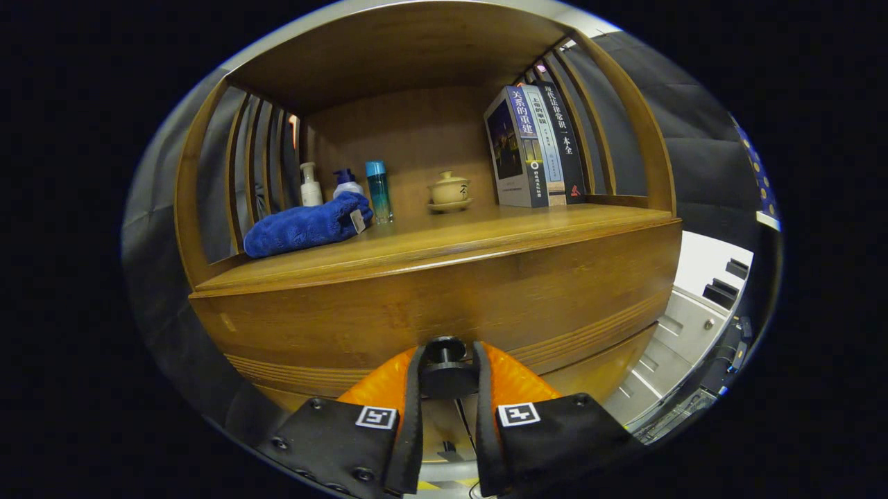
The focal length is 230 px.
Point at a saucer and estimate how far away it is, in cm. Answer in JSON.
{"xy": [448, 206], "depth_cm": 41.9}
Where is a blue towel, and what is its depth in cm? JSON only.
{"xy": [303, 227], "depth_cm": 24.4}
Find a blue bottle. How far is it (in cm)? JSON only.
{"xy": [377, 181], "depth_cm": 43.5}
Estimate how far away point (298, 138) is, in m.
0.390
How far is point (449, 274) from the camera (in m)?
0.141
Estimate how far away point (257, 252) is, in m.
0.245
